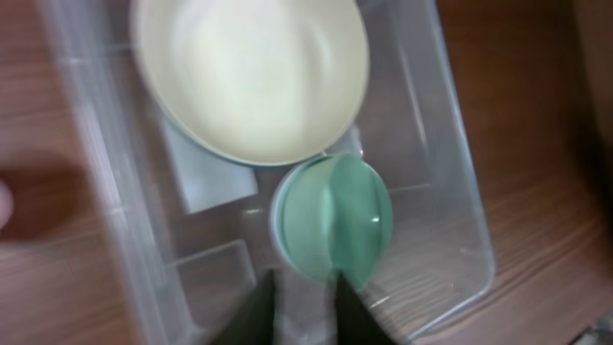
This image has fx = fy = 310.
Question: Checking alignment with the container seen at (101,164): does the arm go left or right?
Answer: left

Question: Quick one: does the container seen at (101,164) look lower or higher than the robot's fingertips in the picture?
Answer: higher

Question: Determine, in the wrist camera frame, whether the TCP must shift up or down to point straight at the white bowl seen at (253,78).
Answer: up

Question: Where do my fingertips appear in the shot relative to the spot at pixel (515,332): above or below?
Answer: above

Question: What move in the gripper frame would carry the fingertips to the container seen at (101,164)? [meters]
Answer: left 0.182 m; down 0.041 m; forward 0.177 m

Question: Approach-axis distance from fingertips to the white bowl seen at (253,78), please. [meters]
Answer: 0.248 m

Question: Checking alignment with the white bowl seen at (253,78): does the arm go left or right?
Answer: left

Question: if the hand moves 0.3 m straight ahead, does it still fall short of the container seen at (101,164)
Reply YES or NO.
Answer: NO

